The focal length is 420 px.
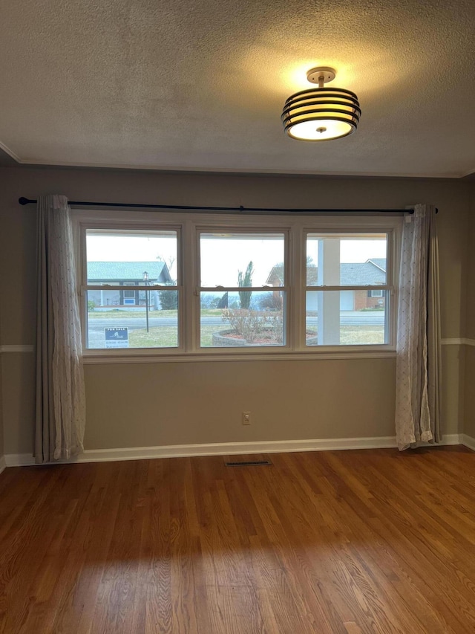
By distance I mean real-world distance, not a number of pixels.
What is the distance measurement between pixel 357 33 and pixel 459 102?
974 millimetres

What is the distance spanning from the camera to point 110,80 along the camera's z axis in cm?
205

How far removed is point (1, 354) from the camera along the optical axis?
138 inches

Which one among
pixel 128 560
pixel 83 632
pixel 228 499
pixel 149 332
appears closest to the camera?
pixel 83 632

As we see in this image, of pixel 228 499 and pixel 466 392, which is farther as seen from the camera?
pixel 466 392

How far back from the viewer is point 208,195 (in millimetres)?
3732

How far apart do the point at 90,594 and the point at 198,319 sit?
223 cm

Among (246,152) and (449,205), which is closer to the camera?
(246,152)

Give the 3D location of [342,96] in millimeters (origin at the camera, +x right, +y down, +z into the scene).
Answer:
(472, -992, 1911)

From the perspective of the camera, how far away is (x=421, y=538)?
2561 millimetres

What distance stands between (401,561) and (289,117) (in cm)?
241

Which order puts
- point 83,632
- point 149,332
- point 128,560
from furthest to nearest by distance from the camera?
point 149,332 > point 128,560 > point 83,632

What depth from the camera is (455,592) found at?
2092 millimetres

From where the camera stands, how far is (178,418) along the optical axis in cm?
380

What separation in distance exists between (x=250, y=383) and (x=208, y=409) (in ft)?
1.46

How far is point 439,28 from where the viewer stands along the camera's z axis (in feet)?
5.49

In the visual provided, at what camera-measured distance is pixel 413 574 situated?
2.23 meters

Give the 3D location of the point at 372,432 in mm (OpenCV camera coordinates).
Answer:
(1290, 1103, 4047)

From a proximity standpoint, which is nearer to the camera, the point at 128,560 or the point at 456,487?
the point at 128,560

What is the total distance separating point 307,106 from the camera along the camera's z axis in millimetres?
1950

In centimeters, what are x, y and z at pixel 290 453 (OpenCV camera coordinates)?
(49, 125, 388)

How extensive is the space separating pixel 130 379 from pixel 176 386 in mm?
405

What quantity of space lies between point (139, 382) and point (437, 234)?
305 centimetres
